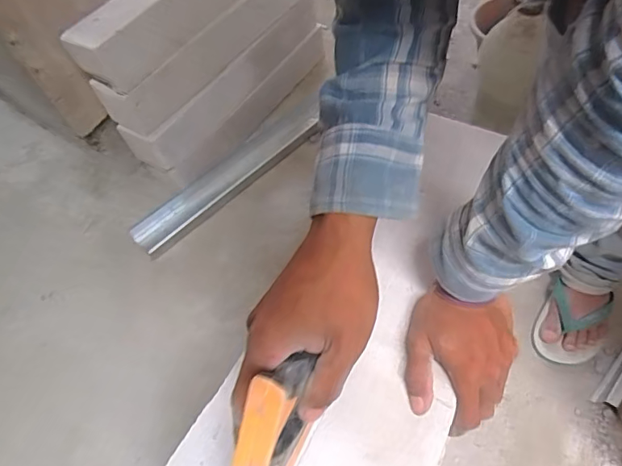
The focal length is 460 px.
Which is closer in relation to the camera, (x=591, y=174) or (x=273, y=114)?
(x=591, y=174)

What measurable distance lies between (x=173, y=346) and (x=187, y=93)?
50.4 centimetres

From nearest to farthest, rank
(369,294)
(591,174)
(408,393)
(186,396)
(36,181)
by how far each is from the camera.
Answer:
1. (591,174)
2. (369,294)
3. (408,393)
4. (186,396)
5. (36,181)

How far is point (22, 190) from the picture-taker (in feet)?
3.769

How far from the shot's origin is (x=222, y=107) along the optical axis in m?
1.050

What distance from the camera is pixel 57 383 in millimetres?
882

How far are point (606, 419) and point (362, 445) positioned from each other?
55.0cm

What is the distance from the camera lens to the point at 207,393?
0.864 metres

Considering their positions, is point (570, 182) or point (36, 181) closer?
point (570, 182)

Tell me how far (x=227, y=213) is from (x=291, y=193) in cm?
14.8

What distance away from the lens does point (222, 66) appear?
3.334 feet

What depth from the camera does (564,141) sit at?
0.756ft

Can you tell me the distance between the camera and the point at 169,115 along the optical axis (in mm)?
937

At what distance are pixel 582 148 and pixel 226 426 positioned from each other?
35.7cm

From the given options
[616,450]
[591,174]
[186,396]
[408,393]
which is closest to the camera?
[591,174]

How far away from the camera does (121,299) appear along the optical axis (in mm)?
967

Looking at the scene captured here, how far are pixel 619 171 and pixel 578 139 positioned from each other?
0.026 m

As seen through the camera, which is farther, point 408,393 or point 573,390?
point 573,390

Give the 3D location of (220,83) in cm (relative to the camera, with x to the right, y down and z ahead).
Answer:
(-19.9, -33.6, 102.7)

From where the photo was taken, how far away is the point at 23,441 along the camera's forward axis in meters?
0.831

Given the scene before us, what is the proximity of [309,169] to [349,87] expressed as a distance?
785 millimetres

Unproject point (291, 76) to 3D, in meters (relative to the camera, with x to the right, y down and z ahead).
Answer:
(-0.049, -0.413, 1.196)

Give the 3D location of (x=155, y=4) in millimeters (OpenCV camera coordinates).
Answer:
(-282, -420, 840)
